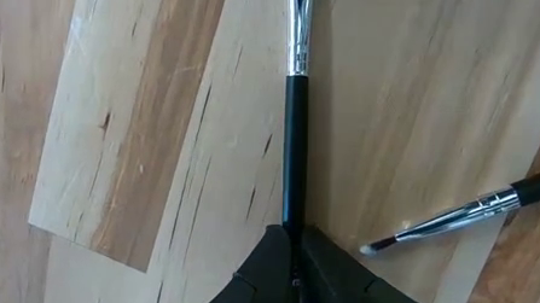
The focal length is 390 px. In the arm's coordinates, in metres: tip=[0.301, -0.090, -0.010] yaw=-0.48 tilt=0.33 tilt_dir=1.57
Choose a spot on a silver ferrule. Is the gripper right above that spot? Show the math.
Silver ferrule: pixel (500, 200)
Going straight down, the gripper lands at: (299, 247)
Offset right in the picture ≈ 0.048 m
Offset up in the picture ≈ 0.014 m
Picture right, in the arm's axes = (cos(yaw), sin(yaw)) = (cos(-0.48), sin(-0.48)) = (0.887, -0.462)
Picture up, in the arm's axes = (-sin(yaw), cos(yaw)) = (0.462, 0.887)
Move = offset right × picture right + offset up × picture up = 0.048 × (0.887, -0.462) + 0.014 × (0.462, 0.887) = (0.049, -0.010) m
Goal = tip + move = (0.301, -0.090) + (0.049, -0.010) = (0.350, -0.100) m
Length of the move = √(0.049² + (-0.010)²) = 0.050 m
Lined up (within 0.02 m)? 0.050 ≥ 0.02, so no
